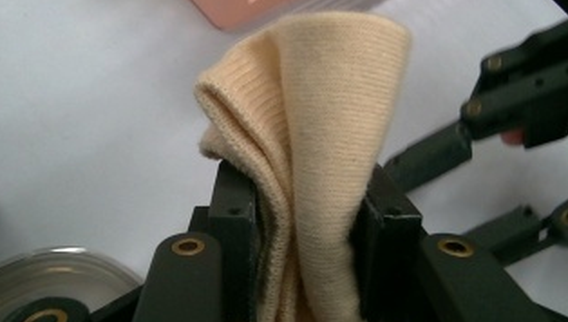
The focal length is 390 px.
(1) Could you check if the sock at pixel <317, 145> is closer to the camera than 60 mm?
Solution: No
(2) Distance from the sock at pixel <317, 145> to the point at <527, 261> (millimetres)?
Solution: ~202 mm
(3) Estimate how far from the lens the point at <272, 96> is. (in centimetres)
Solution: ~8.7 cm
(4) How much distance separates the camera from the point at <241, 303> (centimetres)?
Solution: ~7.9 cm
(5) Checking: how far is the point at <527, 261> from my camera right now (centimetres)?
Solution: ~22.5 cm
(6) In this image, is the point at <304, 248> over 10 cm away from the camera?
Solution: No
